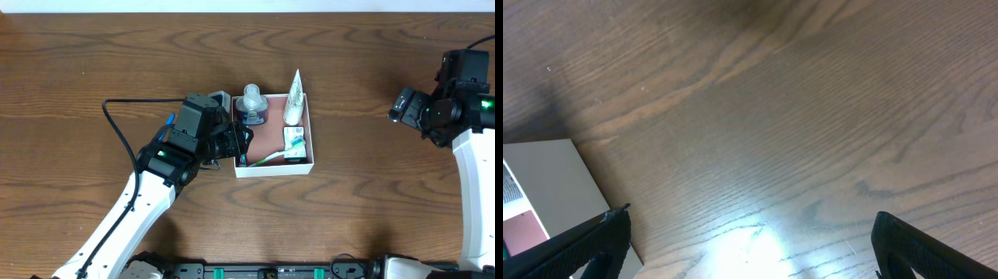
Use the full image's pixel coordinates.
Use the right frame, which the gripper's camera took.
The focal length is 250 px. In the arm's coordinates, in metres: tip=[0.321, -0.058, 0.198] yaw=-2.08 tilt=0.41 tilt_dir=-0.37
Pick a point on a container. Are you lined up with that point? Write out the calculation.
Container: pixel (542, 179)
Spot straight below the gripper: (759, 163)
Error right in the picture ~ -0.218 m
Error up in the picture ~ -0.011 m
Picture right, in the arm's axes = (cos(yaw), sin(yaw)) = (cos(-2.08), sin(-2.08)) = (-0.487, -0.873)
Picture up, in the arm's axes = (-sin(yaw), cos(yaw)) = (0.873, -0.487)
Move = error right * picture right + error up * picture up = -0.218 * (-0.487, -0.873) + (-0.011) * (0.873, -0.487) = (0.097, 0.196) m
Target = tip + move = (0.321, -0.058) + (0.097, 0.196) = (0.418, 0.138) m
Length of the move = sqrt(0.097**2 + 0.196**2) = 0.219 m
Lined up (within 0.02 m)? 0.219 >= 0.02, so no
